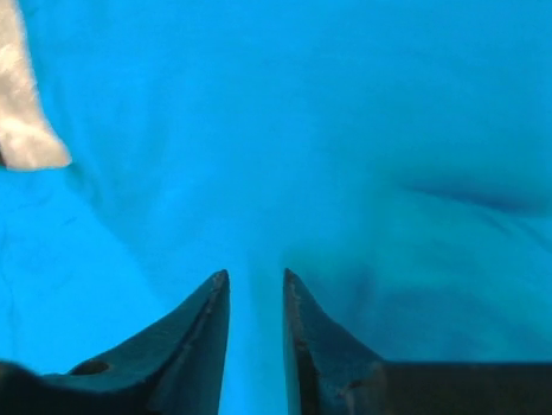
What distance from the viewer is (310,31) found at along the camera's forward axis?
141mm

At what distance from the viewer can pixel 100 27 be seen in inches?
6.61

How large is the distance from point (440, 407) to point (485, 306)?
135 millimetres

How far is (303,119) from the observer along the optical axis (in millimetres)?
152

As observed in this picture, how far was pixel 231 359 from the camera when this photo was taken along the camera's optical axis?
0.682ft

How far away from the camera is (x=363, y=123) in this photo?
0.14 m

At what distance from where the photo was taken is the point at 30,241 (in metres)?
0.23

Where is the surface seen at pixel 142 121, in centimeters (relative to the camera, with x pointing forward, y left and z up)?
(17.6, 5.0, 3.2)

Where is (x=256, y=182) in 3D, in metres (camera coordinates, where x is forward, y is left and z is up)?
(0.168, 0.007, 0.009)

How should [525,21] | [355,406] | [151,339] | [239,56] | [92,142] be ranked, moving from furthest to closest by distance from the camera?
[92,142] → [239,56] → [525,21] → [151,339] → [355,406]

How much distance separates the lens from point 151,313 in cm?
21.5

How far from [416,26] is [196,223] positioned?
0.347ft

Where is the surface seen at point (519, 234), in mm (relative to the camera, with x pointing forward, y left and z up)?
(140, -73, -8)

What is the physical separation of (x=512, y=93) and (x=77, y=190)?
16.9 cm

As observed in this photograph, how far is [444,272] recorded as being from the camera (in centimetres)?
15.3

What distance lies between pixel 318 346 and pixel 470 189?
8.1 cm

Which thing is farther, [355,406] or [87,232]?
[87,232]

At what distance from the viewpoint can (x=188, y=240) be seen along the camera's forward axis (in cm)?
19.0

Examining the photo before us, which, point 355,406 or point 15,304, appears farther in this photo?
point 15,304

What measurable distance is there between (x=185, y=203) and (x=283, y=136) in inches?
2.01

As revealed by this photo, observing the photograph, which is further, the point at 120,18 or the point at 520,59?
the point at 120,18

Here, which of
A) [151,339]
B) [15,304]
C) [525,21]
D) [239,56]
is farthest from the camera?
[15,304]
